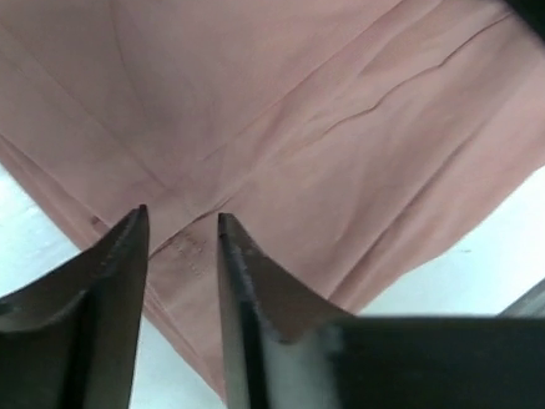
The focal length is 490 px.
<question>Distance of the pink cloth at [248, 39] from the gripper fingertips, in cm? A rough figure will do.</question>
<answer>Approximately 8 cm</answer>
